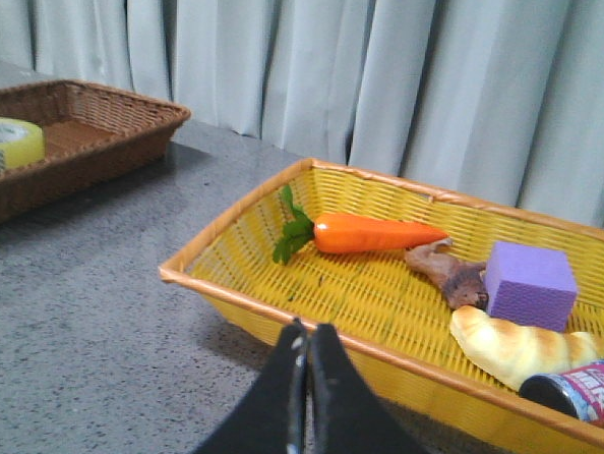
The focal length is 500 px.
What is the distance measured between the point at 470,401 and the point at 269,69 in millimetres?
615

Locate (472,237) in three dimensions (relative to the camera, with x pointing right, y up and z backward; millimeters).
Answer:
(175, -11, -512)

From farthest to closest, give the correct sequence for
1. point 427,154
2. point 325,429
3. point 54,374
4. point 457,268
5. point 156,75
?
point 156,75, point 427,154, point 457,268, point 54,374, point 325,429

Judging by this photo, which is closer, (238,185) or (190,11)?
(238,185)

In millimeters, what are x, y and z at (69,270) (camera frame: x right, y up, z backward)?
(-206, -38, -447)

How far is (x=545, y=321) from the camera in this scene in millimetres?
408

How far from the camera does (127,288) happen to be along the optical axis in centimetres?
43.3

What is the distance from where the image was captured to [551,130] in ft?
2.02

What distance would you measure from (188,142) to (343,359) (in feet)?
2.33

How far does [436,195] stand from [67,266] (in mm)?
367

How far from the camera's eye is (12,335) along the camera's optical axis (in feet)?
1.21

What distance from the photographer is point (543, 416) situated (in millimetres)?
263

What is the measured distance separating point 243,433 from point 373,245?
43.1cm

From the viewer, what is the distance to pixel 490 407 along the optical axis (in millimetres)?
278

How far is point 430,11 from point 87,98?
49.4 cm

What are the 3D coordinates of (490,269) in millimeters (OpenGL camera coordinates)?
(168, -37, -442)

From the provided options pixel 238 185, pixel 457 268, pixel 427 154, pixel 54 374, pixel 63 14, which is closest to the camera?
pixel 54 374

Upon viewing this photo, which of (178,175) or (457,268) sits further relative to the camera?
(178,175)

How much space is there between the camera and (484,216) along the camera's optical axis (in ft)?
1.67

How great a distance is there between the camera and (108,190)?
58.8 cm

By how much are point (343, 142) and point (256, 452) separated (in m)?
0.68

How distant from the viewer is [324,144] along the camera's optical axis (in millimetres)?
738
